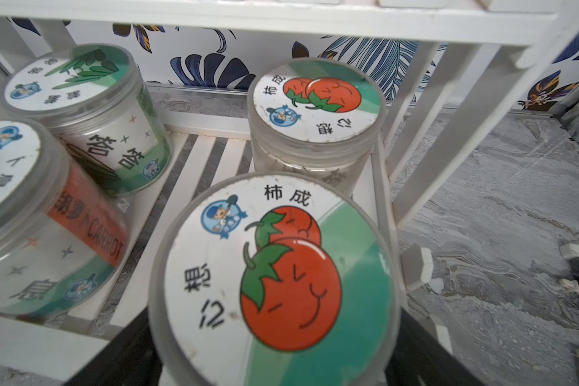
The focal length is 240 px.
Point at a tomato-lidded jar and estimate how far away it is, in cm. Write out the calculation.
Position in the image: (313, 113)
Endpoints: (247, 102), (377, 137)
Span in the image = √((377 − 247)² + (137 − 102)²) = 135 px
True span ≈ 7.7 cm
Distance = focal length × true span ÷ span in the image = 240 × 7.7 ÷ 135 = 13.7 cm
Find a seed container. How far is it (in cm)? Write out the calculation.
Position in the image: (278, 286)
Endpoints: (151, 282), (398, 282)
Span in the image = 398 − 151 = 247 px
True span ≈ 6.9 cm
Distance = focal length × true span ÷ span in the image = 240 × 6.9 ÷ 247 = 6.7 cm
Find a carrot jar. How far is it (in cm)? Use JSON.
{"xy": [17, 224], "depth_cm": 11.0}
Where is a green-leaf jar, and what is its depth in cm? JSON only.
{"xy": [88, 113], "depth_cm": 15.1}
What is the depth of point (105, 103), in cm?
15.5
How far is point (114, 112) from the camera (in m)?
0.16
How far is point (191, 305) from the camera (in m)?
0.06
